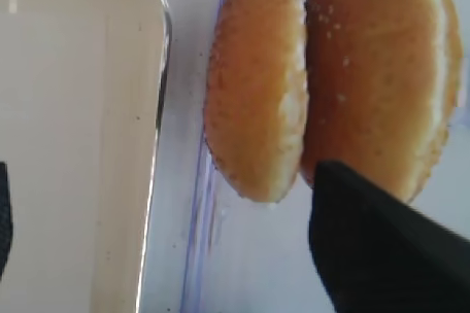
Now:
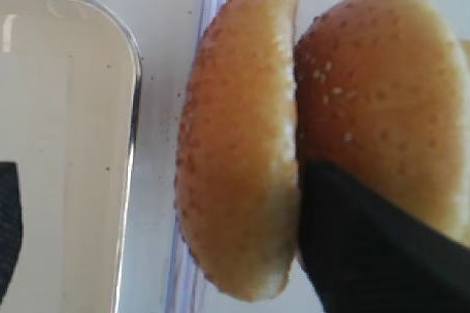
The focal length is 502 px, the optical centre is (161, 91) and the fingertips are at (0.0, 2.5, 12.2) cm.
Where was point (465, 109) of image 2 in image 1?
[438, 32]
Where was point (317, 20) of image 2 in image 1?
out of view
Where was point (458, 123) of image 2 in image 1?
[432, 43]
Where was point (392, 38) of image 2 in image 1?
out of view
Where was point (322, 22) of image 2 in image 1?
out of view
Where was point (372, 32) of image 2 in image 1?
out of view
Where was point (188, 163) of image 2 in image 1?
[217, 82]
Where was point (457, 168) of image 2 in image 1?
[431, 77]
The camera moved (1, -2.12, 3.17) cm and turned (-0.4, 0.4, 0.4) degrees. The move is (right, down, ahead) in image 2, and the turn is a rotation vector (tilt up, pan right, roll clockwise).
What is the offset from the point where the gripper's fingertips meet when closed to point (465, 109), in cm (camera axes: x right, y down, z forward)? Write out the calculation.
Same point in image 1: (438, 32)
Lens distortion: small
Corrected for the turn = (438, 32) rotated by (0.4, -0.4, -0.4) degrees = (433, 27)
Shift in y = 27 - 109 = -82 px
Pixels from centre = 27 - 91 = -64 px
Depth = (focal length × move down - pixels from centre × move ahead) / shift = (502 × (-2.12) - (-64) × 3.17) / (-82) = (-1064.24 - (-202.88)) / (-82) = -861.36 / (-82) = 10.5 cm
Right of the camera = (x - centre x) × depth / focal length = (465 - 161) × 10.5 / 502 = 6.4 cm
Down from the camera = (y - centre y) × depth / focal length = (109 - 91) × 10.5 / 502 = 0.4 cm
From the fingertips = (right, down, depth) - fingertips = (6.4, 0.4, 10.5) - (0.0, 2.5, 12.2) = (6.4, -2.1, -1.7) cm
Would closing now pinch that exact spot? no
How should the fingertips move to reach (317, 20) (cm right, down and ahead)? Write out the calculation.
Same point in image 1: out of view, so can't triangulate
Depth ≈ 15.3 cm
Right of the camera = (x - centre x) × depth / focal length = (317 - 161) × 15.3 / 502 = 4.8 cm
Down from the camera = (y - centre y) × depth / focal length = (20 - 91) × 15.3 / 502 = -2.2 cm
From the fingertips = (right, down, depth) - fingertips = (4.8, -2.2, 15.3) - (0.0, 2.5, 12.2) = (4.8, -4.7, 3.1) cm
Would closing now pinch that exact spot? no
